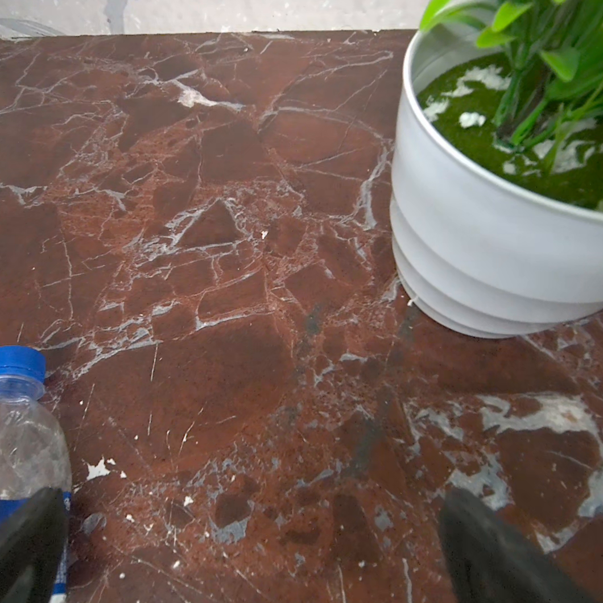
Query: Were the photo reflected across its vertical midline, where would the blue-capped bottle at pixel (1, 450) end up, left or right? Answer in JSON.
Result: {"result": "right"}
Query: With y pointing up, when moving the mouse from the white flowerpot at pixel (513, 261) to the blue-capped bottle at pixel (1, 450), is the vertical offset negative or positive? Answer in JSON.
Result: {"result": "negative"}
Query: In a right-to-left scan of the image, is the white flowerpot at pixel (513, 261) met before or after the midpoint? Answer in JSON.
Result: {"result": "before"}
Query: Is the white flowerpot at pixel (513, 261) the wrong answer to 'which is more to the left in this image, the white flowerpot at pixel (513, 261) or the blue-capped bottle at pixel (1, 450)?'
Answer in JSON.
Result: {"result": "yes"}
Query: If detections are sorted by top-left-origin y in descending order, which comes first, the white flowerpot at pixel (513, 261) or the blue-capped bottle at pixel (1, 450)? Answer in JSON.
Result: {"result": "the blue-capped bottle"}
